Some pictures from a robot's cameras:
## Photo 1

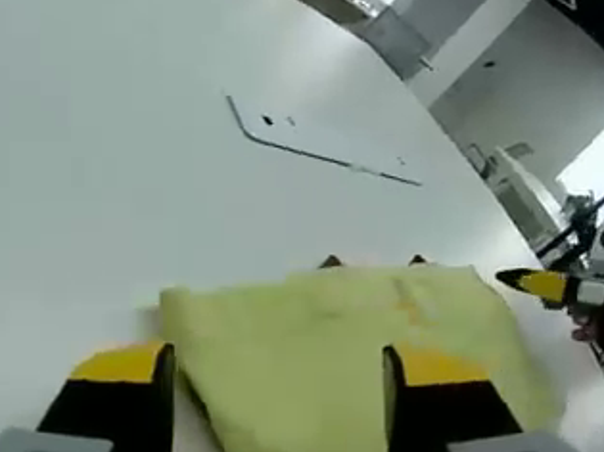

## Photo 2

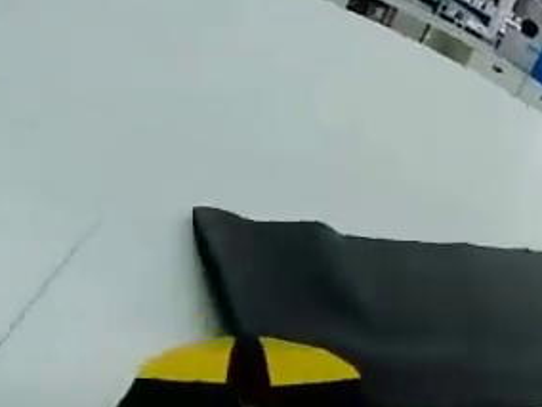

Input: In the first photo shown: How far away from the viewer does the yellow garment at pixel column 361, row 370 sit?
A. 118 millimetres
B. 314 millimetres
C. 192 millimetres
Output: C
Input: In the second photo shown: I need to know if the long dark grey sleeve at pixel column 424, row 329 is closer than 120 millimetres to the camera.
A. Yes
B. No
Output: B
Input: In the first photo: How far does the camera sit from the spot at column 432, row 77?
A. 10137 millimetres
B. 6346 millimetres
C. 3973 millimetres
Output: C
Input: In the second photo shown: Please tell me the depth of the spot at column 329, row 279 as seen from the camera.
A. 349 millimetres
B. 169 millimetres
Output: B
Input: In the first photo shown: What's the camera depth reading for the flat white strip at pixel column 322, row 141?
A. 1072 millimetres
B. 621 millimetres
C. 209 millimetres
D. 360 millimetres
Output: D
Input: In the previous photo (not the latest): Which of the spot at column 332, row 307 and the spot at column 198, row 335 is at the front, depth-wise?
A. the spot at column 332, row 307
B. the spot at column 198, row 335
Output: B
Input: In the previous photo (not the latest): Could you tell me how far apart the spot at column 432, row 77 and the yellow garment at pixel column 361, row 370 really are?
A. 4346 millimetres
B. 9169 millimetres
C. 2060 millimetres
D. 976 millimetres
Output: A
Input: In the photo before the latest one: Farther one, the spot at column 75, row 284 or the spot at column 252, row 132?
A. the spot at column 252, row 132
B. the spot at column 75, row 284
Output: A
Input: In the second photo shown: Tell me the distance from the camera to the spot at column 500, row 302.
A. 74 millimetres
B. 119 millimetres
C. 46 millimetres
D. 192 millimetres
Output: D
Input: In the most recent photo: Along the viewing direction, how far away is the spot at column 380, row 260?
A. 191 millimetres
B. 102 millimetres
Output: A
